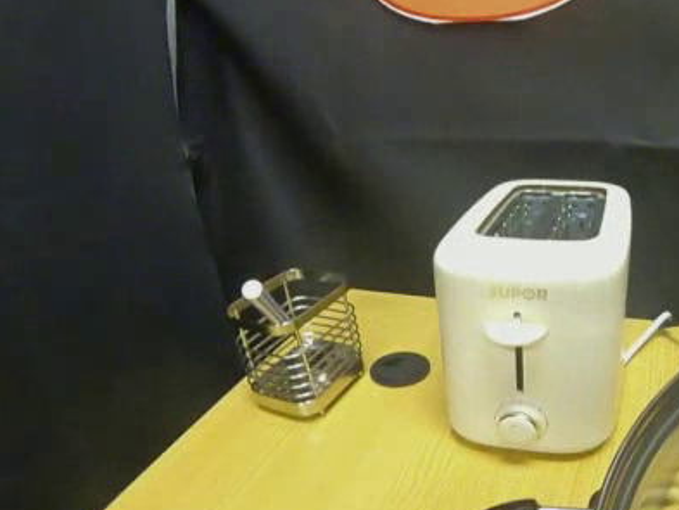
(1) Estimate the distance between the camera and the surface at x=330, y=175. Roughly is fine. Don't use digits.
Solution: Seventy centimetres
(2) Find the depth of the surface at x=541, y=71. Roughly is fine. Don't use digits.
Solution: Fifty-five centimetres
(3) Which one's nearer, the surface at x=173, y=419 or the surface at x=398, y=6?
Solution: The surface at x=398, y=6
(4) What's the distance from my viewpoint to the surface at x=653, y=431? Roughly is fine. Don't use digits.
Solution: Fourteen centimetres
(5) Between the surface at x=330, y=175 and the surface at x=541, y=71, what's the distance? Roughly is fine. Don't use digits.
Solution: Twenty-nine centimetres
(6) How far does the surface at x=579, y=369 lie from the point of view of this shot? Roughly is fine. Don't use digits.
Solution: Thirty-two centimetres
